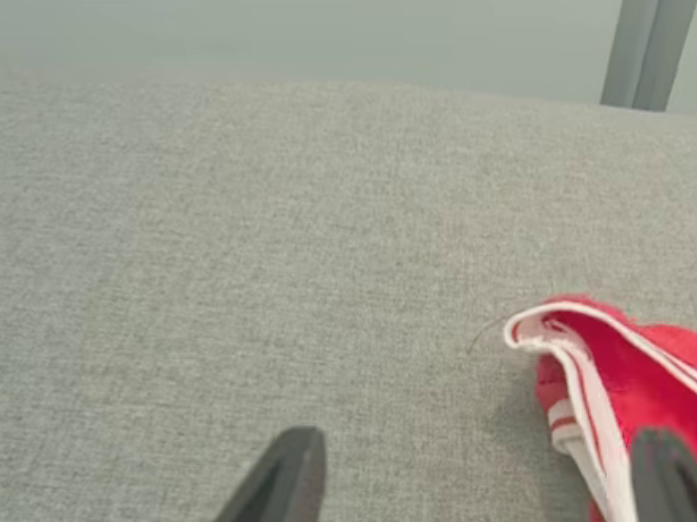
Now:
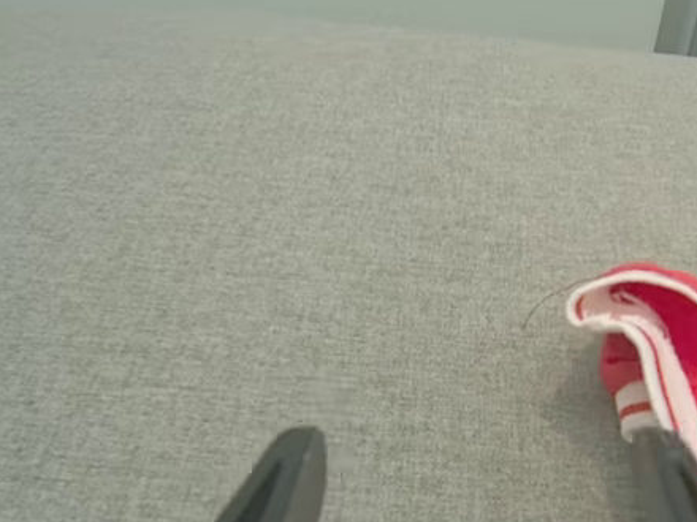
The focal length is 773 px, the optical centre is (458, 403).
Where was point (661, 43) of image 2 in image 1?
[607, 95]
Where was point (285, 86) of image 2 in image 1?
[253, 132]
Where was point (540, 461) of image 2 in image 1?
[481, 468]
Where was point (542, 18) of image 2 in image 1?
[496, 67]
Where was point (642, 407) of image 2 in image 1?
[568, 420]
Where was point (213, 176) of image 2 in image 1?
[185, 214]
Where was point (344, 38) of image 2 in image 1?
[307, 88]
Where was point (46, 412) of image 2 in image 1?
[34, 426]
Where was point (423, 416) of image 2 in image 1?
[377, 430]
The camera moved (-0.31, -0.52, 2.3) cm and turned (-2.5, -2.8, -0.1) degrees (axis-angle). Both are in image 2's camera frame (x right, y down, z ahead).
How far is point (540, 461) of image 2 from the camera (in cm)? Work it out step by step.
Same point in image 1: (481, 468)
Lens distortion: small
With the camera's turn undone = (481, 468) rotated by (2.5, 2.8, 0.1) degrees = (519, 434)
Shift in y = 434 - 461 = -27 px
Pixels from centre = 434 - 403 = 31 px
Depth = (focal length * move down - pixels from centre * move ahead) / shift = (773 * (-0.52) - 31 * 2.3) / (-27) = (-401.96 - 71.3) / (-27) = -473.26 / (-27) = 17.5 cm
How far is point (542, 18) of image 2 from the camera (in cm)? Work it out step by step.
Same point in image 1: (496, 67)
Lens distortion: small
With the camera's turn undone = (496, 67) rotated by (2.5, 2.8, 0.1) degrees = (536, 25)
Shift in y = 25 - 18 = 7 px, too small to triangulate
Estimated depth ~ 67.2 cm
